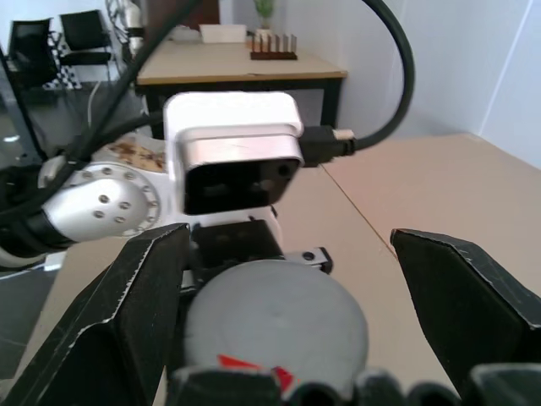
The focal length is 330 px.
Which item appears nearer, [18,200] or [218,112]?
[218,112]

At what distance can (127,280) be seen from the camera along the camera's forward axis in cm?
6.5

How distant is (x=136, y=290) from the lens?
0.212ft

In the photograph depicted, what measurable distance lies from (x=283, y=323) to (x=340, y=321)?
1.6 cm

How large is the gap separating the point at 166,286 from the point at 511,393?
0.226 feet

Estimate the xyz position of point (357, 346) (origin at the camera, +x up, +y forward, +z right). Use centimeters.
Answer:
(-3.9, 8.9, 2.5)

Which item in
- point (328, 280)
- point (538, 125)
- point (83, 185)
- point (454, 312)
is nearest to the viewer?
point (454, 312)

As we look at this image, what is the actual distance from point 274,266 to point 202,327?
30mm

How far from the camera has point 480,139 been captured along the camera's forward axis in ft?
2.681

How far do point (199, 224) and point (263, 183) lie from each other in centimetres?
4.3

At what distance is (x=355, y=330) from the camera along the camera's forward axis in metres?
0.092

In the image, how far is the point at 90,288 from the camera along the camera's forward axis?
0.064 metres

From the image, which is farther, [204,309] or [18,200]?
[18,200]

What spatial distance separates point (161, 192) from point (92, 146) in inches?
1.90

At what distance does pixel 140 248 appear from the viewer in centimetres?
7.4

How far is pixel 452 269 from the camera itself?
0.074m

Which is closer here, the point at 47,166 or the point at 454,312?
the point at 454,312

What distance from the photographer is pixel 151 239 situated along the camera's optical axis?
0.079m

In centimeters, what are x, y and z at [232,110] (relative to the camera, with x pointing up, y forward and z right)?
(3.1, 11.4, -1.1)

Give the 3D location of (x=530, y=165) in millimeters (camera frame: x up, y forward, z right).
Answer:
(78, 696, 562)

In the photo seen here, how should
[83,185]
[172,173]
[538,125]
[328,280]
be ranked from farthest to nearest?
[538,125], [83,185], [172,173], [328,280]

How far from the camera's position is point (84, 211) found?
0.647 feet
